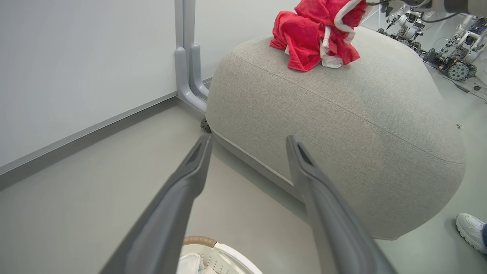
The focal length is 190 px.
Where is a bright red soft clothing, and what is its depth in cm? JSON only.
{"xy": [312, 41], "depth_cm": 36.9}
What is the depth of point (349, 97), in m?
0.345
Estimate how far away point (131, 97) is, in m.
0.555
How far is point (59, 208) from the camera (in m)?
0.398
